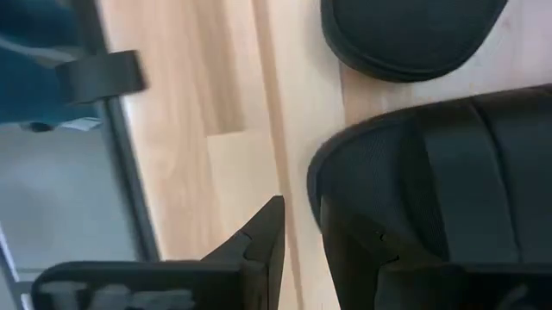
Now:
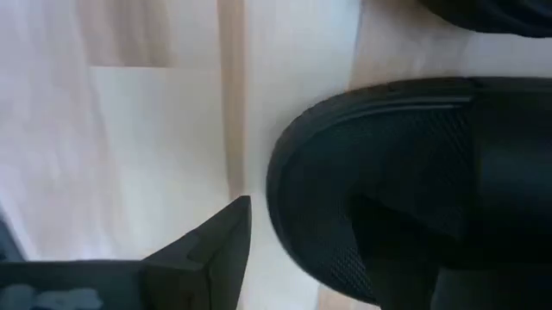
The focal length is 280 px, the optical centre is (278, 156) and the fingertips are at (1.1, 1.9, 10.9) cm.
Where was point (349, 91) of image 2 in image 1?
[345, 125]
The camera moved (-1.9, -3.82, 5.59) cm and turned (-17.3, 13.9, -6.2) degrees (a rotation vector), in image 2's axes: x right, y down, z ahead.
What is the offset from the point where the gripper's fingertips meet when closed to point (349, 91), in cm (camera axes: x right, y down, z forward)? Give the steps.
Same point in image 1: (345, 125)
Lens distortion: small
Without the rotation = (345, 125) rotated by (17.3, -13.9, 6.2) degrees = (286, 40)
Disparity in x = 286 − 349 = -63 px
Pixels from centre = 286 − 278 = 8 px
Depth = (focal length × move right − pixels from centre × move ahead) ÷ disparity = (280 × (-1.9) − 8 × 5.59) ÷ (-63) = (-532 − 44.72) ÷ (-63) = -576.72 ÷ (-63) = 9.2 cm
Right of the camera = (x − centre x) × depth ÷ focal length = (349 − 278) × 9.2 ÷ 280 = 2.3 cm
Down from the camera = (y − centre y) × depth ÷ focal length = (91 − 156) × 9.2 ÷ 280 = -2.1 cm
Offset = (right, down, depth) − fingertips = (2.3, -2.1, 9.2) − (1.1, 1.9, 10.9) = (1.2, -4.0, -1.7) cm
Is that point where the fingertips would close? no
